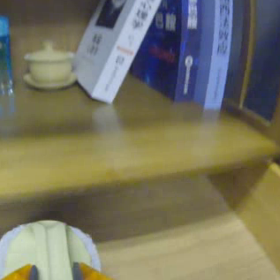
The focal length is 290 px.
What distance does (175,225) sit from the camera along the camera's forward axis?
0.347 m

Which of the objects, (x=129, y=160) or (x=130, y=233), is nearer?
(x=129, y=160)

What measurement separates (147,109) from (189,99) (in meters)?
0.075

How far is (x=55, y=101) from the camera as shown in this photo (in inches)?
15.84

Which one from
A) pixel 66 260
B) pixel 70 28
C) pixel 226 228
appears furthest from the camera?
pixel 70 28

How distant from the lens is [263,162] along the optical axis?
0.342m

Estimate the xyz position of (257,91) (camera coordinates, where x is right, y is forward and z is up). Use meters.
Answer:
(0.169, 0.380, 0.078)

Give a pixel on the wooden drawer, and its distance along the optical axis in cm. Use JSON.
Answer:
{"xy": [260, 218], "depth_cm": 33.7}

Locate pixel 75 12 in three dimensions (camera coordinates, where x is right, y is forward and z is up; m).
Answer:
(-0.102, 0.478, 0.271)

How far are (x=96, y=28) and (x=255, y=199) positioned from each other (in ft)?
1.242

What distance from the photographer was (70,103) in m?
0.399

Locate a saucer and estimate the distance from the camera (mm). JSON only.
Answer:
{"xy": [49, 87], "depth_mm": 420}

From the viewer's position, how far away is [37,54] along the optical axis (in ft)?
1.339

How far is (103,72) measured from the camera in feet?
1.258

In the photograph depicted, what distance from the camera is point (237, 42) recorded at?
0.377 metres

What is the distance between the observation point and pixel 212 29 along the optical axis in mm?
369

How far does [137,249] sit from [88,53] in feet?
1.125

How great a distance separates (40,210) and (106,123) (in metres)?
0.149

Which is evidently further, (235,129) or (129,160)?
(235,129)
